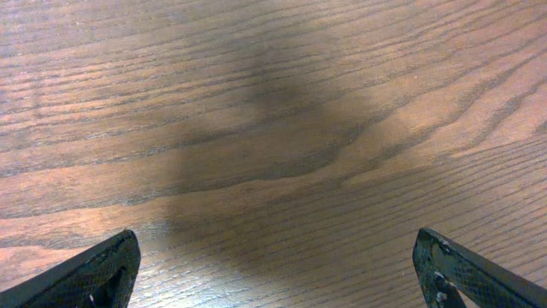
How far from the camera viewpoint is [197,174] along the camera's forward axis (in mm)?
164

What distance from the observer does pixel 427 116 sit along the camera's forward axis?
0.611 feet

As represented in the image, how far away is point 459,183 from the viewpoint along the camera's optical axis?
17.6cm

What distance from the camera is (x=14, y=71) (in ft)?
0.562

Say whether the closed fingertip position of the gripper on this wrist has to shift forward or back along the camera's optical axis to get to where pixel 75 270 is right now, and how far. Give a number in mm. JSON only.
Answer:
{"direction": "back", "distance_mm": 28}

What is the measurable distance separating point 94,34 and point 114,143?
3.09 inches

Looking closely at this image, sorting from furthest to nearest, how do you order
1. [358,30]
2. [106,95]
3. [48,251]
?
1. [358,30]
2. [106,95]
3. [48,251]

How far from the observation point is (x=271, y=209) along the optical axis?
16.2cm

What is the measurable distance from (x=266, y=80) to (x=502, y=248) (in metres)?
0.179

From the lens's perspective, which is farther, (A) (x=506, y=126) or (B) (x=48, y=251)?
(A) (x=506, y=126)

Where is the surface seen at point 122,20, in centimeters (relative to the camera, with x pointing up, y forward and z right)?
(9.0, 18.7, -10.1)

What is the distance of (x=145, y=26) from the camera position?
0.187 metres

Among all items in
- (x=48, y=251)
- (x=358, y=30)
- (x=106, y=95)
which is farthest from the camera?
(x=358, y=30)

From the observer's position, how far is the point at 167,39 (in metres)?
0.186

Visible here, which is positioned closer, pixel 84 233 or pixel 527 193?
pixel 84 233

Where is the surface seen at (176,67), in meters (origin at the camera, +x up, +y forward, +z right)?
(0.056, 0.181, -0.062)

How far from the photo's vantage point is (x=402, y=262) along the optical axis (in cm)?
16.1

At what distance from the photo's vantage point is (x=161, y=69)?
18.0 cm

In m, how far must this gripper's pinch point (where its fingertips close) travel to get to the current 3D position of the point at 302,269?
0.070

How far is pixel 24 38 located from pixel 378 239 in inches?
10.05

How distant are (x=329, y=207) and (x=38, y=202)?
165mm

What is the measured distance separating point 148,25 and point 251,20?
7.1 centimetres

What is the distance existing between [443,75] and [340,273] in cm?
15.4

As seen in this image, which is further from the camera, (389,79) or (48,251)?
(389,79)

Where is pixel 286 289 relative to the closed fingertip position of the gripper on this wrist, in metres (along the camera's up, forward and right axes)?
(-0.040, 0.057, 0.009)

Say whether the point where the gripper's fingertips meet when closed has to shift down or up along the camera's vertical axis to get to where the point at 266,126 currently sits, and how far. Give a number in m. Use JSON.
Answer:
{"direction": "up", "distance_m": 0.052}

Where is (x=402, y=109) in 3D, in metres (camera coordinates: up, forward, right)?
(0.029, 0.186, 0.088)
